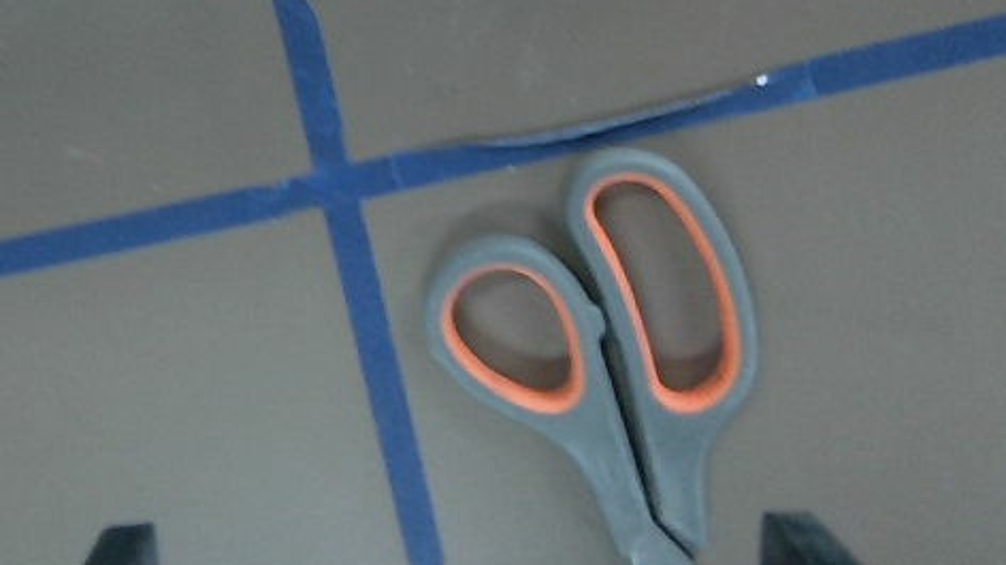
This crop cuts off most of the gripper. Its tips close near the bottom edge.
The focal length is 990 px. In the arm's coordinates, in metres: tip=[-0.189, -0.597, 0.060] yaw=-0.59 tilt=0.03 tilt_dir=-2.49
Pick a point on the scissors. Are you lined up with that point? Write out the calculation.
Scissors: pixel (638, 433)
Where the gripper would land: (432, 361)
Offset right in the picture ≈ 0.051 m
Offset up in the picture ≈ -0.017 m
Picture right, in the arm's axes = (cos(yaw), sin(yaw)) = (cos(-0.59), sin(-0.59)) = (0.831, -0.556)
Picture up, in the arm's axes = (-sin(yaw), cos(yaw)) = (0.556, 0.831)
Move = offset right · picture right + offset up · picture up = 0.051 · (0.831, -0.556) + (-0.017) · (0.556, 0.831) = (0.033, -0.042) m
New position = tip + move = (-0.189, -0.597) + (0.033, -0.042) = (-0.156, -0.639) m
Distance to move = √(0.033² + (-0.042)²) = 0.053 m
Lined up (within 0.02 m)? 0.053 ≥ 0.02, so no
